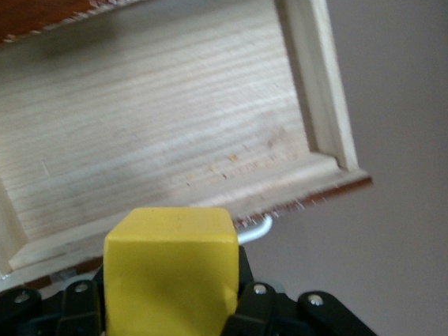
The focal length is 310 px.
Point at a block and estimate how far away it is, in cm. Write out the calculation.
Position in the image: (171, 267)
Edge pixels: (104, 273), (238, 273)
Size in the image = 238 - 104 = 134 px
Actual size: about 5.0 cm
Depth = focal length * actual size / size in the image = 310 * 5.0 / 134 = 11.6 cm
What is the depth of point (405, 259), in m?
0.449
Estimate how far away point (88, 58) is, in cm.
27.4
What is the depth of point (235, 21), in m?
0.280
